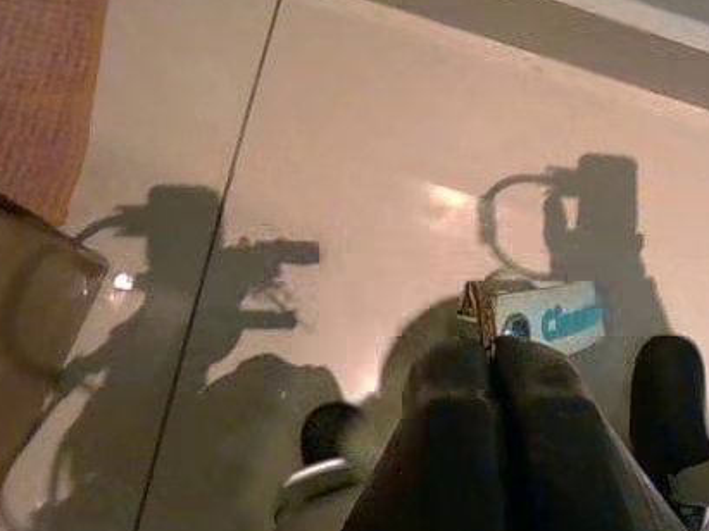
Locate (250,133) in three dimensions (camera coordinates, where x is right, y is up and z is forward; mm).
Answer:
(-91, 117, 647)

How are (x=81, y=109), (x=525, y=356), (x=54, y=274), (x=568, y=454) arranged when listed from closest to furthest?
(x=568, y=454), (x=525, y=356), (x=54, y=274), (x=81, y=109)

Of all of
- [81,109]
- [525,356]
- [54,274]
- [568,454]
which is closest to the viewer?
[568,454]

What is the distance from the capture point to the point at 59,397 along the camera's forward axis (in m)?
0.628

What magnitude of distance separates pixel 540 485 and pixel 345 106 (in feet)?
2.009

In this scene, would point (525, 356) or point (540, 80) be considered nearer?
point (525, 356)

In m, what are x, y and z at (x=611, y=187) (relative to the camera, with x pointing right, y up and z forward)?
(0.248, 0.076, 0.659)

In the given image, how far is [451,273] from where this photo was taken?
25.49 inches

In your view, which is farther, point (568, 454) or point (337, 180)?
point (337, 180)

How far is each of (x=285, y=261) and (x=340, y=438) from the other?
0.545ft

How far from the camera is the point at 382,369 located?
641 millimetres

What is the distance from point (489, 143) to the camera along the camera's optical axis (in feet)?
2.148

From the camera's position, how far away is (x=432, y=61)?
0.656m

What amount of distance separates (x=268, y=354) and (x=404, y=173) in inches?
8.13

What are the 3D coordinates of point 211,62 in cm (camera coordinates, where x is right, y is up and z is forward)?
(-12.5, 17.9, 64.9)

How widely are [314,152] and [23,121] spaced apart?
9.61 inches

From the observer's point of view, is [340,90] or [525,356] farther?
[340,90]

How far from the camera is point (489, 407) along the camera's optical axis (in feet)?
0.242

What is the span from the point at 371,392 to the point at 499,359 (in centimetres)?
56.0

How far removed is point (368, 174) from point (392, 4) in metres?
0.158

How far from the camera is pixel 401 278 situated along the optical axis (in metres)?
0.646

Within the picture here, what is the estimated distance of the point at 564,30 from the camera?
23.93 inches

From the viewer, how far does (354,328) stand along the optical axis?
64.2 cm
